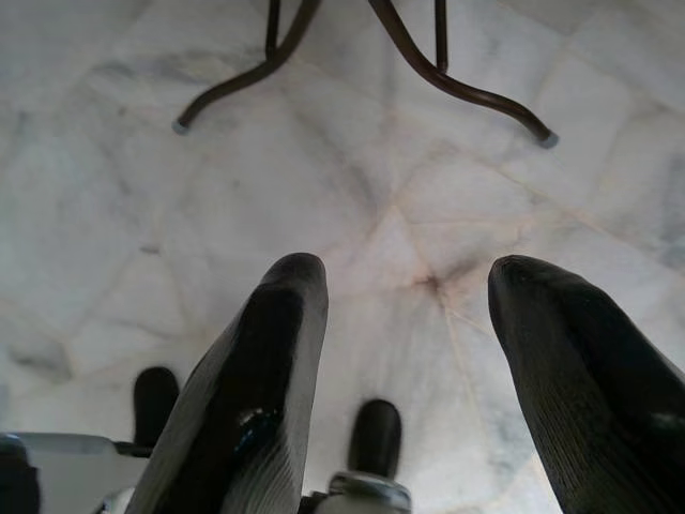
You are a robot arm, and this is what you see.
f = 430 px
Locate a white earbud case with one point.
No white earbud case in view, so I can't say.
Locate the pale marbled floor and estimate the distance from the camera (centimeters).
(353, 193), 71 centimetres
